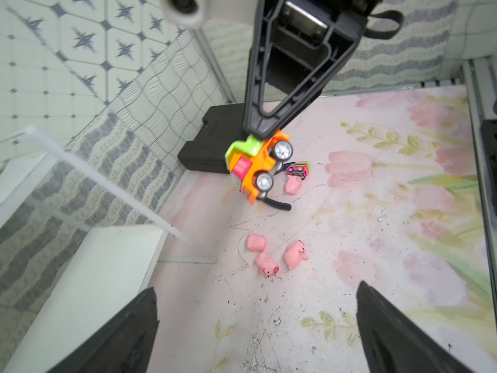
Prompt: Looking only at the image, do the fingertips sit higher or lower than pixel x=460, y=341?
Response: higher

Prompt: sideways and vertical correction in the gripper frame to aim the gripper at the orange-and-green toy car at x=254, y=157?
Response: 2 millimetres to the left; 44 millimetres up

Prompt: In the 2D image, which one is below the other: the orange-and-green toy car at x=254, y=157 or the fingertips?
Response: the fingertips

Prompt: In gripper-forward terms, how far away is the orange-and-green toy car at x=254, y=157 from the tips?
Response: 55 millimetres

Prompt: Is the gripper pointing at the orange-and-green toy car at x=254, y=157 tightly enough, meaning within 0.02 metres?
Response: nope

